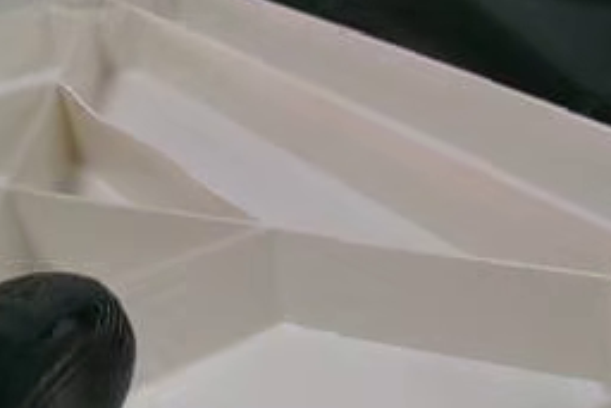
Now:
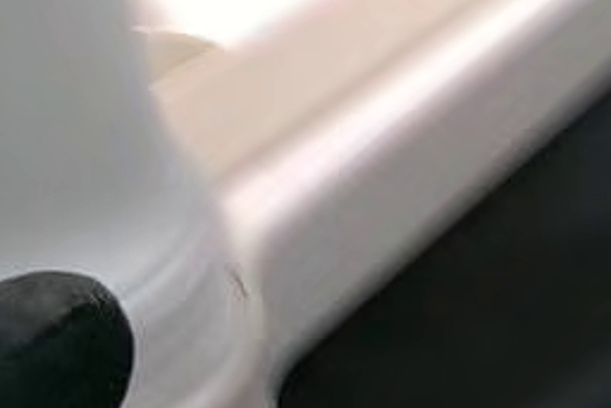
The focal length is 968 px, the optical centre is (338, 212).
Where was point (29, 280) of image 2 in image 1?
on the gripper
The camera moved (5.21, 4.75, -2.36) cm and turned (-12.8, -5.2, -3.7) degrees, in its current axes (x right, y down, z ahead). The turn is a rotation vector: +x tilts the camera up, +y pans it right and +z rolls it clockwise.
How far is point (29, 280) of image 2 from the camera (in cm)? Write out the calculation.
In image 1: it moves with the camera, so can't triangulate
Depth ~ 9.5 cm
